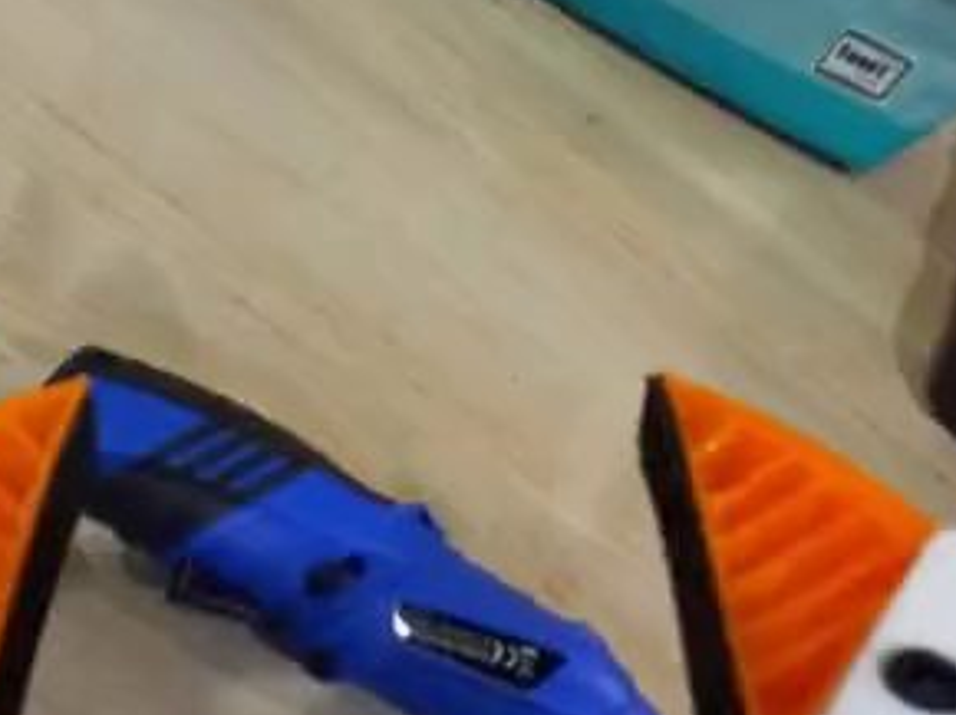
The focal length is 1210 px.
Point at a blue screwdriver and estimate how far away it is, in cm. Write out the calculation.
Position in the image: (291, 551)
Edge pixels: (329, 676), (423, 509)
Apparent size = sqrt((423 - 329)^2 + (676 - 509)^2) = 192 px
Physical size: about 5.1 cm
Distance from the camera = focal length * physical size / apparent size = 1210 * 5.1 / 192 = 32.1 cm
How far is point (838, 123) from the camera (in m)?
0.436
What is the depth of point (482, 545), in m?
0.372
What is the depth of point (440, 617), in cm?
31.6
